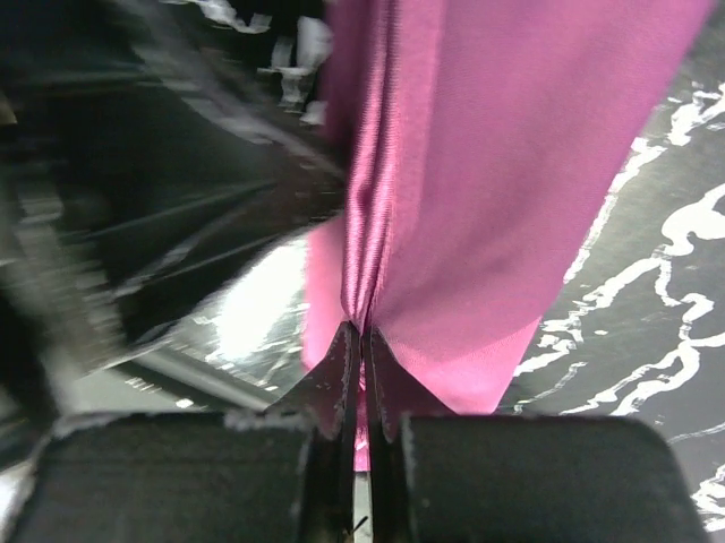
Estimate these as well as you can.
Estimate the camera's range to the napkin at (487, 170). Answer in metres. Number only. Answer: 0.124
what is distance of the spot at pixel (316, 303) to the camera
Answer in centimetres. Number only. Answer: 17.8
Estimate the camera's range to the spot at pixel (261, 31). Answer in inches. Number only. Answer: 4.7
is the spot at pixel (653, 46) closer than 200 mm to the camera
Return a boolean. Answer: true
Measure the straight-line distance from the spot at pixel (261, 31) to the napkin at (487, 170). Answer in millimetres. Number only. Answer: 73
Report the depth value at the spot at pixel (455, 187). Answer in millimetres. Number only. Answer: 126
